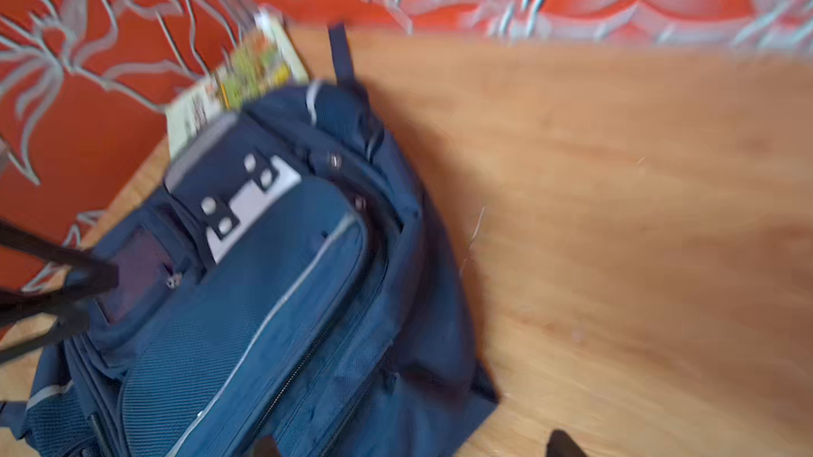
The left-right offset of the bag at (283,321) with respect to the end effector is 0.09 m left.
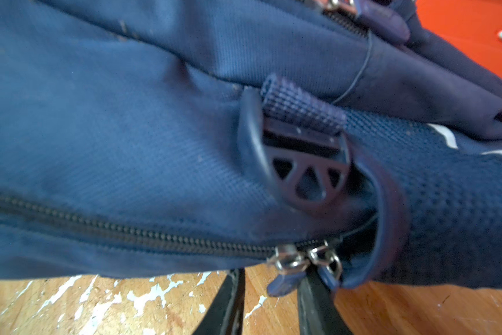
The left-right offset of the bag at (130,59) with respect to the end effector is 0.04 m left.
